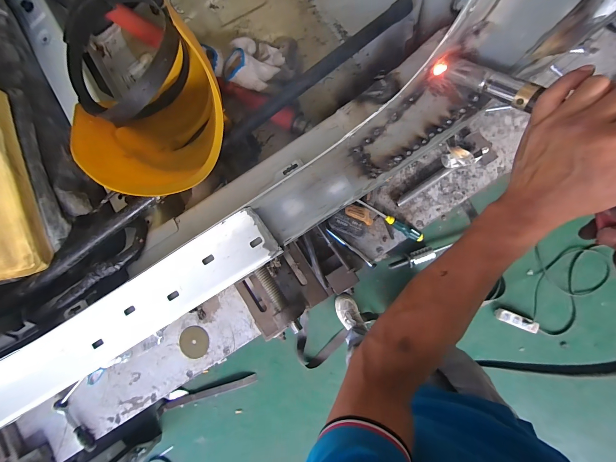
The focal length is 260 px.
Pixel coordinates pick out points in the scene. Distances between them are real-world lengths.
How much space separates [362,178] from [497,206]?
17.7cm

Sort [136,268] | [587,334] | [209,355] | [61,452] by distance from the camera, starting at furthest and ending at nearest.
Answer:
1. [587,334]
2. [61,452]
3. [209,355]
4. [136,268]

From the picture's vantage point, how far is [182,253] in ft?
1.29

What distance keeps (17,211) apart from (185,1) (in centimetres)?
52.4

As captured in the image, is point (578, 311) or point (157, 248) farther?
point (578, 311)

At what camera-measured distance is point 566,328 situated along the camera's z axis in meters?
1.27

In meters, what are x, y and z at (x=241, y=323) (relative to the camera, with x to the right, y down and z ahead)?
(-0.222, 0.308, 0.885)

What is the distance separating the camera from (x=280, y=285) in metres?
0.61

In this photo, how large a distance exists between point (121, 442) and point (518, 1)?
228.3cm

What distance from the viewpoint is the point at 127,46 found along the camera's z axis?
0.60 meters

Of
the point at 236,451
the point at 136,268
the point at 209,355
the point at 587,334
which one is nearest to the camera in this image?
the point at 136,268

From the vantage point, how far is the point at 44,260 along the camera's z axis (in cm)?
42.5

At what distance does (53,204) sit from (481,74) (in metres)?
0.65

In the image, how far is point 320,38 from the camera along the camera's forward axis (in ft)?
1.71

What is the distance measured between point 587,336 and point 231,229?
1697mm

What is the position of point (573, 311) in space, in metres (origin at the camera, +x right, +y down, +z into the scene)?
(1.264, 0.386, 1.264)

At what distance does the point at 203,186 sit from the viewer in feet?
1.51

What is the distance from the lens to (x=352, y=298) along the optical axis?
4.314ft

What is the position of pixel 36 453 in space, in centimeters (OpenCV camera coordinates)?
(-100.2, 82.1, 97.7)

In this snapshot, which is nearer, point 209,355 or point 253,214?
point 253,214

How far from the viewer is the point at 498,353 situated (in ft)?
4.12

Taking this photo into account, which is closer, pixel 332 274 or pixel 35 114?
pixel 35 114

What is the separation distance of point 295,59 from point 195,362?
0.95m
